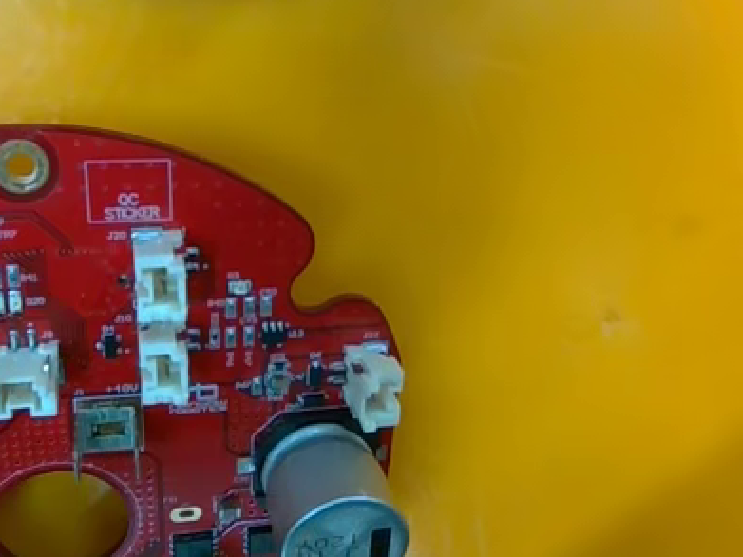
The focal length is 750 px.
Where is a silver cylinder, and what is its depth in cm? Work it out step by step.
Location: (333, 514)
Opposite edges: (272, 524), (388, 496)
Apparent span = √((388 − 272)² + (524 − 496)²) = 119 px
Actual span ≈ 1.5 cm
Depth = focal length × actual span ÷ apparent span = 750 × 1.5 ÷ 119 = 9.5 cm
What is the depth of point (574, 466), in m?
0.124
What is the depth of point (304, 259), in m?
0.091
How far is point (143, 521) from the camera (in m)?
0.103
